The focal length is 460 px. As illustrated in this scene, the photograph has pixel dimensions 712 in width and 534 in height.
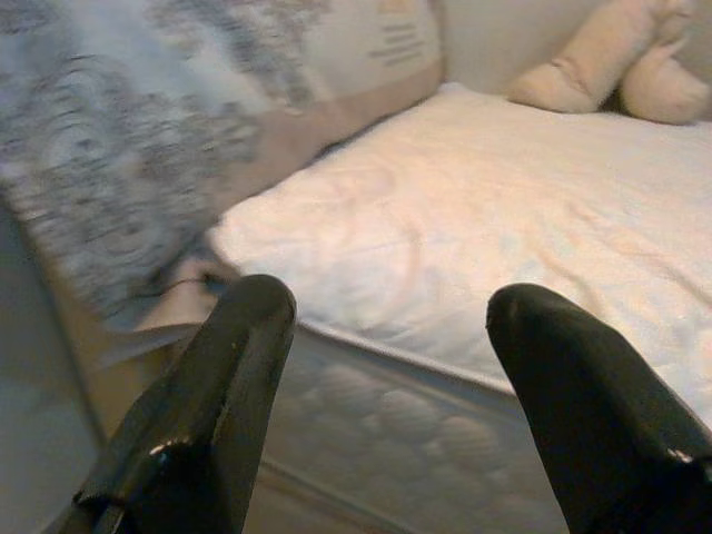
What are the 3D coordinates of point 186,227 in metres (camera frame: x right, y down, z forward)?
(-0.188, -0.044, 0.487)

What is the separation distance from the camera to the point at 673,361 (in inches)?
15.10

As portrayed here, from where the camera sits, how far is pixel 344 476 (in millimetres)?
511

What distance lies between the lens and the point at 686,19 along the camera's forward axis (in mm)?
1100

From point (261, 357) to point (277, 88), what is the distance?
59.4cm

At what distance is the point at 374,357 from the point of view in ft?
1.36

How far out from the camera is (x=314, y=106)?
2.200 ft

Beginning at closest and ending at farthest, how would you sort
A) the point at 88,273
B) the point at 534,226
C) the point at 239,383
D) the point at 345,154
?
the point at 239,383
the point at 88,273
the point at 534,226
the point at 345,154

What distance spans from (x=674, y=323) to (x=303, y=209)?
1.295ft

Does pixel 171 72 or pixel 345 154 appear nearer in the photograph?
pixel 171 72

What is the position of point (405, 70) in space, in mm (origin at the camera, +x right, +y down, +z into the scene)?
(93, -410, 934)

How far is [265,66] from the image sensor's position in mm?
583

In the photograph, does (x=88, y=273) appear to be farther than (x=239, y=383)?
Yes

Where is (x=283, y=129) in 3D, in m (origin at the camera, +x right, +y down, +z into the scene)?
(-0.105, -0.189, 0.615)

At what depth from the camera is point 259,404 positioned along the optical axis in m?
0.08

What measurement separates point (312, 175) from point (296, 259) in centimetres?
20.0

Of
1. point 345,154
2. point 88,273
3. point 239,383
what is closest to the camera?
point 239,383

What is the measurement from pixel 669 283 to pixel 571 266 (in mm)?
98

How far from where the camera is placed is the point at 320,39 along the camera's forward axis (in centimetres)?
68.2

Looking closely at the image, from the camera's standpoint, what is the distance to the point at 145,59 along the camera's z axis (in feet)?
1.48

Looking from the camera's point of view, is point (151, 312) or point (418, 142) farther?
point (418, 142)

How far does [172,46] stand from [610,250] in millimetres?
528

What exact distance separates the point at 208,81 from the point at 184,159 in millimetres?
103
